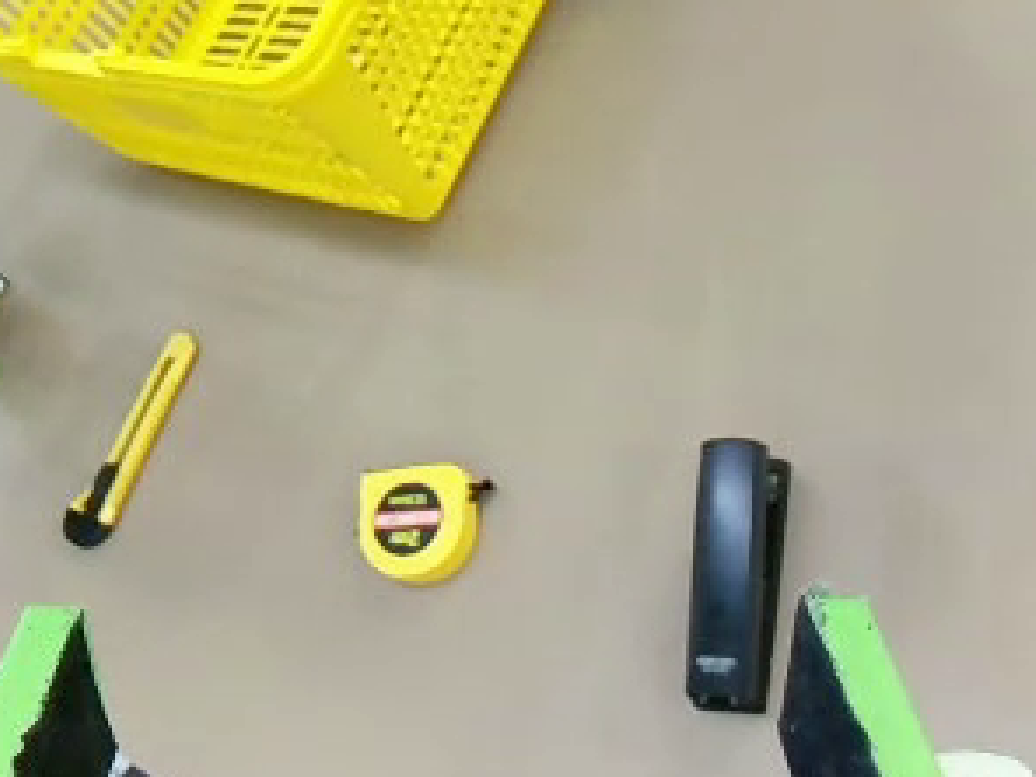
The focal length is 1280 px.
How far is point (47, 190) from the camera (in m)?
0.929
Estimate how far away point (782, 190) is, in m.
0.652
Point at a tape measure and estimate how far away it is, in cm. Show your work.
Location: (418, 509)
Endpoints: (425, 467), (425, 582)
Apparent size = 582 - 467 = 115 px
Actual size ~ 5.8 cm
Depth = focal length * actual size / apparent size = 1280 * 5.8 / 115 = 64.6 cm
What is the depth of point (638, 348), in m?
0.643
